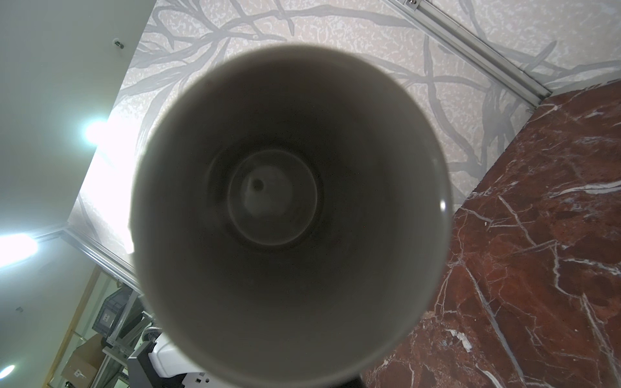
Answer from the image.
farther from lens, point 544,194 or point 149,113: point 149,113
point 511,248 vs point 152,102 nearer: point 511,248
camera proximity point 91,177 vs point 475,370: point 475,370
viewer distance to point 102,188 (metres): 0.68
